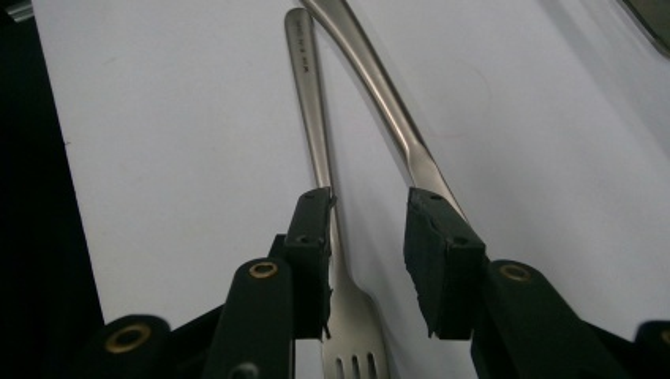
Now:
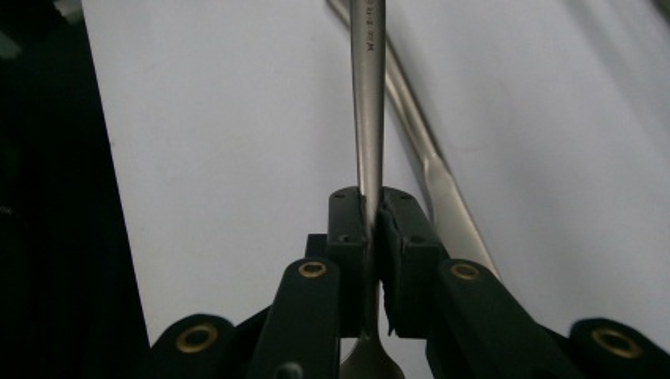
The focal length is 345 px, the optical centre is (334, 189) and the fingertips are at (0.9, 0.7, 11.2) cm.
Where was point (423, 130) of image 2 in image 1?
[403, 118]
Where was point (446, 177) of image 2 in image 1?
[429, 164]
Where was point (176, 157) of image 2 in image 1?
[139, 154]
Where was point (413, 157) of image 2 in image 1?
[393, 144]
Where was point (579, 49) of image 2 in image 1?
[550, 37]
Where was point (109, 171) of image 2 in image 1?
[64, 172]
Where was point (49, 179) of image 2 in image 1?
out of view
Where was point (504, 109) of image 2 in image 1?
[482, 96]
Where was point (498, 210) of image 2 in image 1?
[483, 195]
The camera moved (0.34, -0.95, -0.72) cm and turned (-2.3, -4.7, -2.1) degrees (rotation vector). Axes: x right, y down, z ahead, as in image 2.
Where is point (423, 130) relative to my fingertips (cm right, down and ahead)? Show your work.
In image 1: (403, 118)
Lens distortion: small
Corrected for the turn = (403, 118) rotated by (2.3, 4.7, 2.1) degrees = (437, 105)
Parallax in y = 105 - 130 = -25 px
Pixels from centre = 105 - 189 = -84 px
Depth = (focal length × move down - pixels from centre × move ahead) / parallax = (345 × (-0.95) - (-84) × (-0.72)) / (-25) = (-327.75 - 60.48) / (-25) = -388.23 / (-25) = 15.5 cm
Right of the camera = (x - centre x) × depth / focal length = (423 - 334) × 15.5 / 345 = 4.0 cm
Down from the camera = (y - centre y) × depth / focal length = (130 - 189) × 15.5 / 345 = -2.7 cm
Offset = (right, down, depth) - fingertips = (4.0, -2.7, 15.5) - (0.9, 0.7, 11.2) = (3.1, -3.4, 4.3) cm
Between the fingers? no
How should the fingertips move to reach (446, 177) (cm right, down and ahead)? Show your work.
In image 1: (429, 164)
Lens distortion: small
Corrected for the turn = (429, 164) rotated by (2.3, 4.7, 2.1) degrees = (462, 153)
Parallax in y = 153 - 177 = -24 px
Pixels from centre = 153 - 189 = -36 px
Depth = (focal length × move down - pixels from centre × move ahead) / parallax = (345 × (-0.95) - (-36) × (-0.72)) / (-24) = (-327.75 - 25.92) / (-24) = -353.67 / (-24) = 14.7 cm
Right of the camera = (x - centre x) × depth / focal length = (446 - 334) × 14.7 / 345 = 4.8 cm
Down from the camera = (y - centre y) × depth / focal length = (177 - 189) × 14.7 / 345 = -0.5 cm
Offset = (right, down, depth) - fingertips = (4.8, -0.5, 14.7) - (0.9, 0.7, 11.2) = (3.9, -1.2, 3.5) cm
Between the fingers? no
